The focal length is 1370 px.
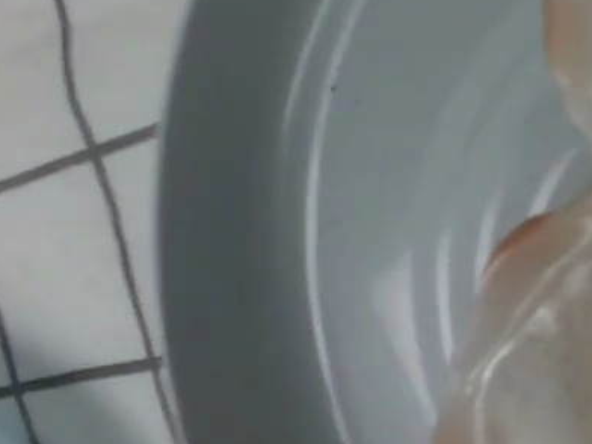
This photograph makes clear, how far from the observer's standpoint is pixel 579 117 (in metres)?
0.173

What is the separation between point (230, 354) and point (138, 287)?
0.121 ft

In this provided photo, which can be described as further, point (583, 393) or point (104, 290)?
point (104, 290)

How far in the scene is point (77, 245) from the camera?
10.35 inches

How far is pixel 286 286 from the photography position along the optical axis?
221 mm

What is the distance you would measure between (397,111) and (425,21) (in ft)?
0.048

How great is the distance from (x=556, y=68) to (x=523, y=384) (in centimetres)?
4.1

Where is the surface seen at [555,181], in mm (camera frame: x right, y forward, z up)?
(36, 186, 5)

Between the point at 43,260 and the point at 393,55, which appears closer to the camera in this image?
the point at 393,55

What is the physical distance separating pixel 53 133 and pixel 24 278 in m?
0.033

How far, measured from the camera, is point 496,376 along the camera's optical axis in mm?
177

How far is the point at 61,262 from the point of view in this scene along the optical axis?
0.268 meters

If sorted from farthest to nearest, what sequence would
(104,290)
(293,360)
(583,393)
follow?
(104,290) → (293,360) → (583,393)

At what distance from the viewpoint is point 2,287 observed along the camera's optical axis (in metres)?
0.283

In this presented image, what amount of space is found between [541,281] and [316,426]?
65 mm

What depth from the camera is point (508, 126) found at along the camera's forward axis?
189 mm

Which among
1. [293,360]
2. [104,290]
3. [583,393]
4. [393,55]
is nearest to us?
[583,393]

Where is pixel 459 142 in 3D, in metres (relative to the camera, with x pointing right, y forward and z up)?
(0.024, 0.196, 0.011)

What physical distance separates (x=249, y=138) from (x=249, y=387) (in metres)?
0.041

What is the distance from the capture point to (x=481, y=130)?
19.3 cm

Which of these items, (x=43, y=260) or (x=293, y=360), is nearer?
(x=293, y=360)

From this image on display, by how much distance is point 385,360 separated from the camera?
21.5cm

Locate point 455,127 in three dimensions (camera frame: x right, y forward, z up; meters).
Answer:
(0.023, 0.195, 0.014)
